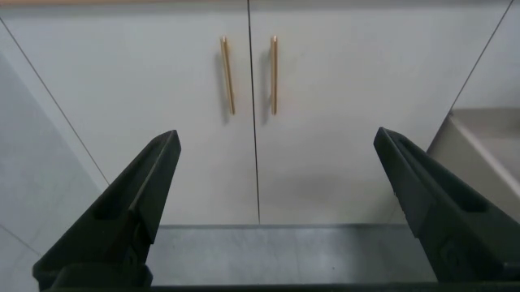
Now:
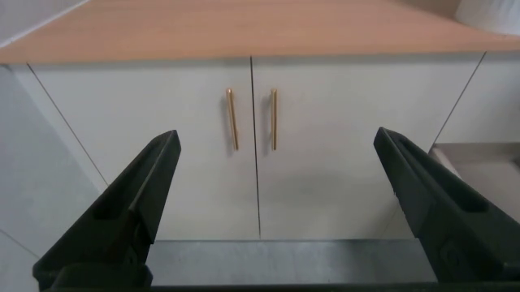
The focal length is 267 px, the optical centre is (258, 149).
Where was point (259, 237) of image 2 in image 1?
[258, 222]
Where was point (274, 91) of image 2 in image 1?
[274, 41]
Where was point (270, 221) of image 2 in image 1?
[271, 202]
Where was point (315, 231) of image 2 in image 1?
[318, 215]
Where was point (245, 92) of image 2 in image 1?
[242, 43]
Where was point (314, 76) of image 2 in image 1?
[319, 24]
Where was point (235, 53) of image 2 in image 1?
out of view
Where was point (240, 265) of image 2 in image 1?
[239, 253]
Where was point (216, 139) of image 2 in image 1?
[210, 103]
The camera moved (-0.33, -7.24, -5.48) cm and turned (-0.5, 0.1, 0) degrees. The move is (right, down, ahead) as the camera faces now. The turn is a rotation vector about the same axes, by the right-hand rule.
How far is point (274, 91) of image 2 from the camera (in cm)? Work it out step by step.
Match in image 1: (274, 41)
Lens distortion: small
With the camera's turn undone = (274, 41) rotated by (0.5, -0.1, 0) degrees = (274, 38)
Disparity in y = 38 - 91 = -53 px
Pixels from centre = 38 - 149 = -111 px
Depth = (focal length × move down - pixels from centre × move ahead) / disparity = (267 × (-7.24) - (-111) × (-5.48)) / (-53) = (-1933.08 - 608.28) / (-53) = -2541.36 / (-53) = 48.0 cm
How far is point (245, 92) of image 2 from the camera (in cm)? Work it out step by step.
Match in image 1: (242, 43)
Lens distortion: small
With the camera's turn undone = (242, 43) rotated by (0.5, -0.1, 0) degrees = (241, 40)
Disparity in y = 40 - 92 = -52 px
Pixels from centre = 40 - 149 = -109 px
Depth = (focal length × move down - pixels from centre × move ahead) / disparity = (267 × (-7.24) - (-109) × (-5.48)) / (-52) = (-1933.08 - 597.32) / (-52) = -2530.4 / (-52) = 48.7 cm
